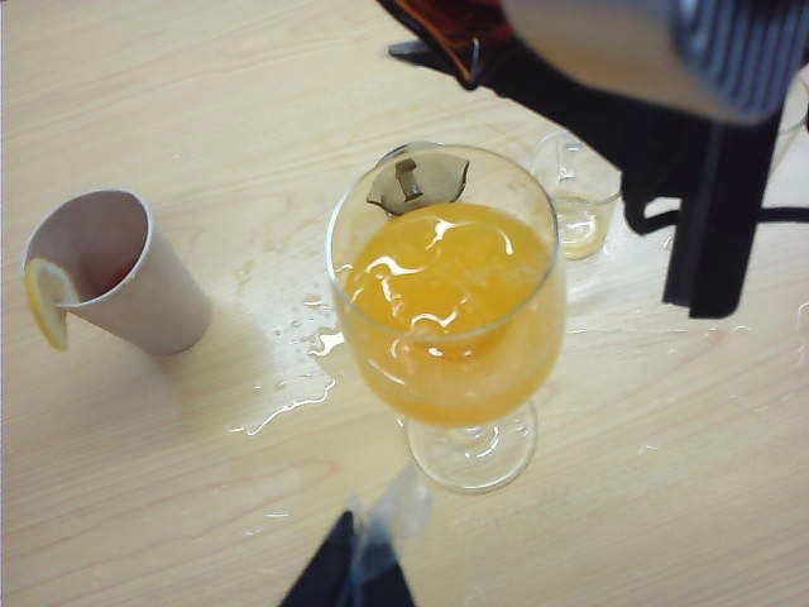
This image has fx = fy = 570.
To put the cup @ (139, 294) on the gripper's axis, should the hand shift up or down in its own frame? For pointing at the cup @ (139, 294), the required vertical shift in gripper coordinates is down.
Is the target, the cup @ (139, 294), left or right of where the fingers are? I'd say left.
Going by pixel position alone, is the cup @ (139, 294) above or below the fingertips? In the shot, the cup @ (139, 294) is above the fingertips.
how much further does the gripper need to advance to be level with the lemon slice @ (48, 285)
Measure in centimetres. Looks like 19.3 cm.
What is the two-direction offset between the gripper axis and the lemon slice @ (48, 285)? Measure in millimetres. Move the gripper 177 mm left and 53 mm down.
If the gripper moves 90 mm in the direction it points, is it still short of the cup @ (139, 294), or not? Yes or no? yes
